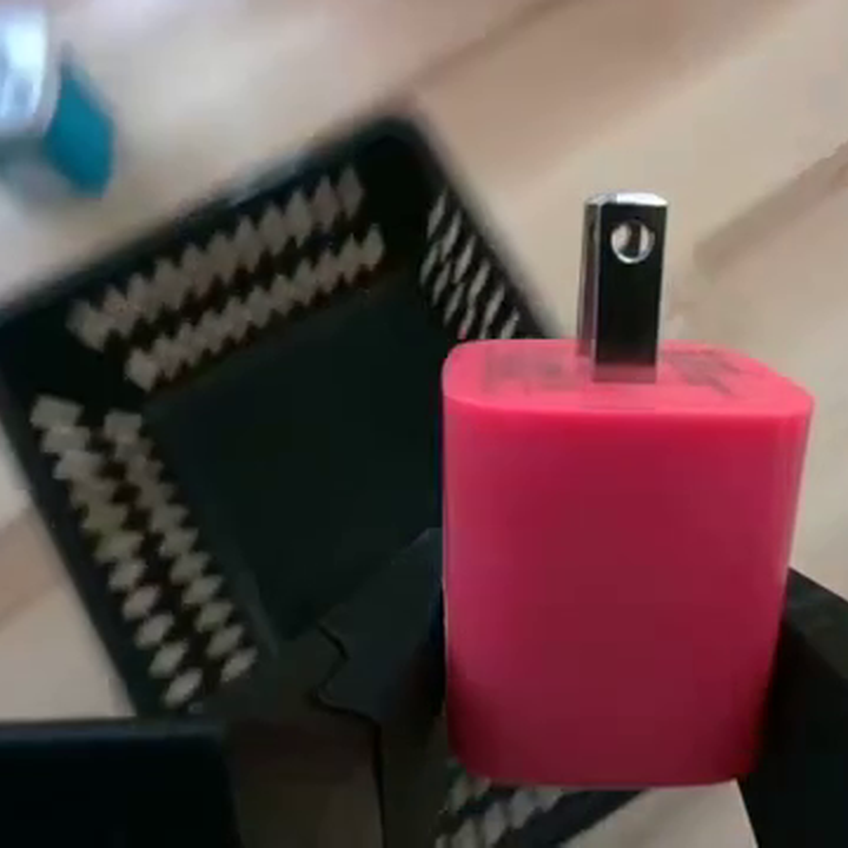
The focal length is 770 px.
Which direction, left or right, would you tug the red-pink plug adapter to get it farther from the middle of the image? right
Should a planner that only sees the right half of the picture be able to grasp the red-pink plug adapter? yes
